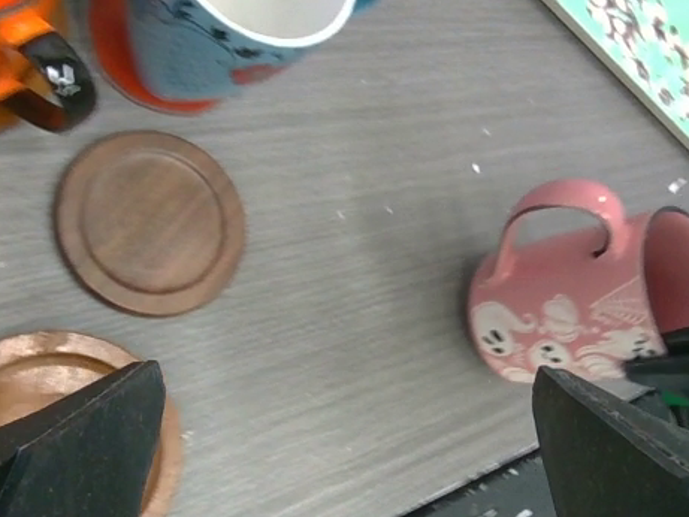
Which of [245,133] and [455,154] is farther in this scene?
[455,154]

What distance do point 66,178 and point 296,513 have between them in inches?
7.80

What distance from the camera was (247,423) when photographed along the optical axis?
1.057 ft

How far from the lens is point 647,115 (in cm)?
54.4

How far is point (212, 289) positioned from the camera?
0.317 meters

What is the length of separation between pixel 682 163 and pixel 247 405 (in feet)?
1.473

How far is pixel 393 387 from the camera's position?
371 mm

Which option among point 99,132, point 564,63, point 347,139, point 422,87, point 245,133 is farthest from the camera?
point 564,63

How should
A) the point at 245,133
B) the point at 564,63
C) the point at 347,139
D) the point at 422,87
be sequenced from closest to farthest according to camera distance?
1. the point at 245,133
2. the point at 347,139
3. the point at 422,87
4. the point at 564,63

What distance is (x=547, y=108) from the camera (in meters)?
0.478

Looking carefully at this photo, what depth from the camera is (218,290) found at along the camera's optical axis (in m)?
0.318

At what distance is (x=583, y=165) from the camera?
491 mm

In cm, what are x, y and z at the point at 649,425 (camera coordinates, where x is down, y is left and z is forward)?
(2.6, -4.8, 10.0)

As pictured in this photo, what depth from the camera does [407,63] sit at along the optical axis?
41.3 centimetres

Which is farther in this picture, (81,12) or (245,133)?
(245,133)

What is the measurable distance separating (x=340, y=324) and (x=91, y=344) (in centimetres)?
13.3

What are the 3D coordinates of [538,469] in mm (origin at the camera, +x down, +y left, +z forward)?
(141, -130, 421)

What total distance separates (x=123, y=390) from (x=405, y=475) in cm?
27.4

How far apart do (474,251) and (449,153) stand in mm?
66

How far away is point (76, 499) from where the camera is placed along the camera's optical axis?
10.2 centimetres

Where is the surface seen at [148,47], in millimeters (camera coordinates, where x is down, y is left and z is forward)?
(-87, 81, 272)

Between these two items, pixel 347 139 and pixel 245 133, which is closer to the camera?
pixel 245 133

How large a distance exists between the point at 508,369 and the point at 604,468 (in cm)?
28.6
